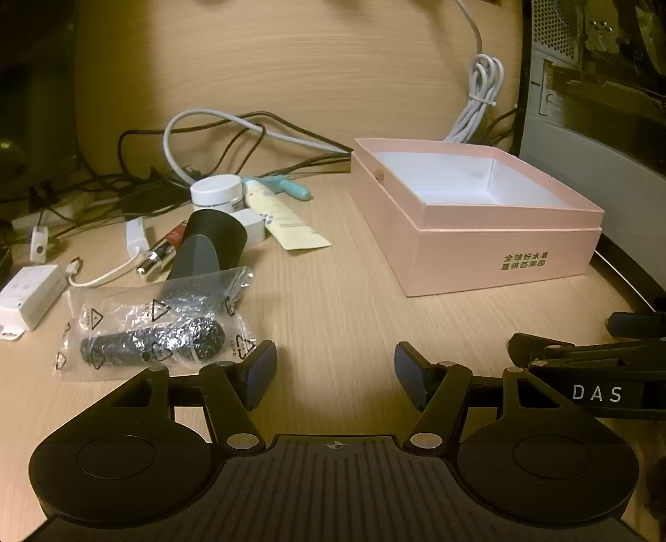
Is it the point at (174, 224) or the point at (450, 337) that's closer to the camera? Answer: The point at (450, 337)
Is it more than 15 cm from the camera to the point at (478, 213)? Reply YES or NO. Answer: YES
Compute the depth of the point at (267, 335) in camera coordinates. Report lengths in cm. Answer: 20.6 cm
